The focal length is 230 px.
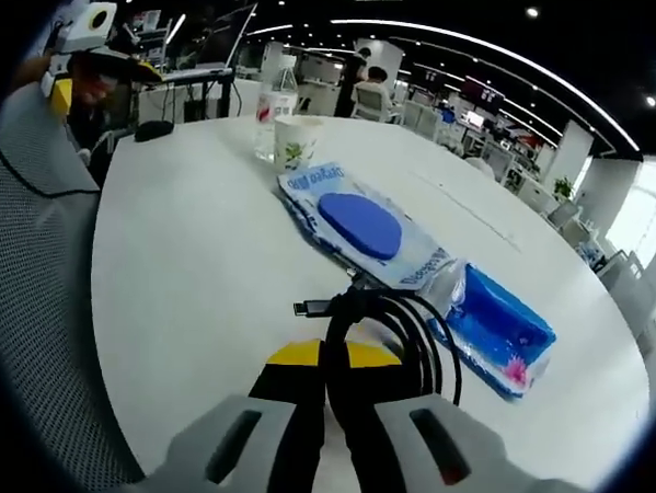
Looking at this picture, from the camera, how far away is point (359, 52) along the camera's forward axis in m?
2.606

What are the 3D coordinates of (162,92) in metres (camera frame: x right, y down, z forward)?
(-1.231, -1.120, 1.083)

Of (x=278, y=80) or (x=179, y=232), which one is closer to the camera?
(x=179, y=232)

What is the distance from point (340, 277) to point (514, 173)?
3074 mm

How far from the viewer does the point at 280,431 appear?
0.161 ft

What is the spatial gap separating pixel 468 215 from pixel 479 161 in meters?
2.142

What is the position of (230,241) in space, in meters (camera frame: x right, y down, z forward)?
(-0.091, -0.004, 0.204)

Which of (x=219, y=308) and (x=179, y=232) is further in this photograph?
(x=179, y=232)

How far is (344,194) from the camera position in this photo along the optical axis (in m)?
0.290

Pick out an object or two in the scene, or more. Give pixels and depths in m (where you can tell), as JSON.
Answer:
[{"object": "coiled black cable", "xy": [407, 323]}, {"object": "mesh chair", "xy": [34, 268]}, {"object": "cup", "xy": [295, 142], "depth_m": 0.287}, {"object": "tissue pack", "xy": [499, 325], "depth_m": 0.170}, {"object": "wipes pack", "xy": [363, 227], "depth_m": 0.249}]

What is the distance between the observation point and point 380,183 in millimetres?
381

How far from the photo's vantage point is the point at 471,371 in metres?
0.148

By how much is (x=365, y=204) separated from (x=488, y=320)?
0.197 m

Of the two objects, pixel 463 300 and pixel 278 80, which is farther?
pixel 278 80

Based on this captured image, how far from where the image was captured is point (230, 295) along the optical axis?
163 mm

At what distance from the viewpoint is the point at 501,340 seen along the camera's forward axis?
0.551ft

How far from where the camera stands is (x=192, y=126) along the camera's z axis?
446 millimetres

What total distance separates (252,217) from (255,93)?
199.4cm
